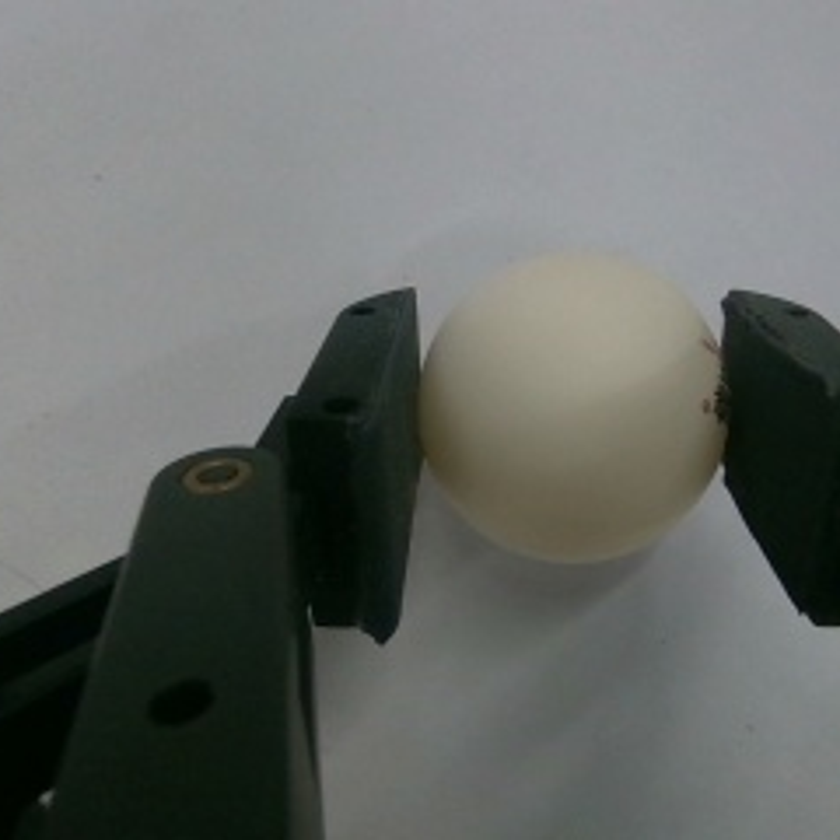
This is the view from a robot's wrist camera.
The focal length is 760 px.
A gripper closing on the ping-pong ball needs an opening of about 3.3 centimeters.
